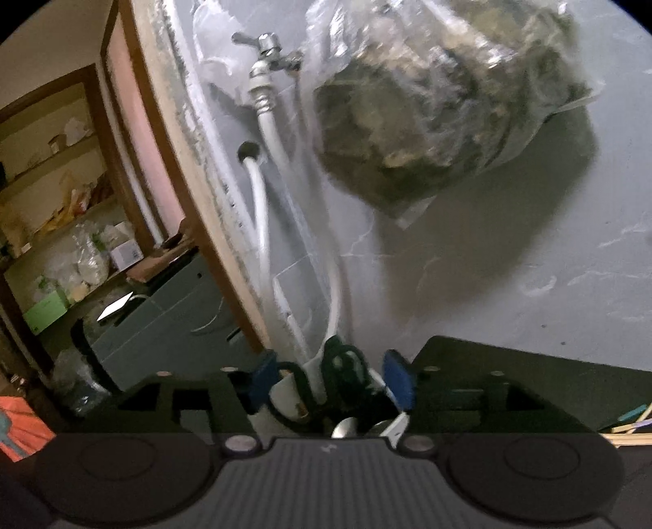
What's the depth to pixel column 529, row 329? about 35.2 cm
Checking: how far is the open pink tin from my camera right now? I can't find the open pink tin in this picture.
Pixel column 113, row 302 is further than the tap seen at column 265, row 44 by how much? about 46.5 cm
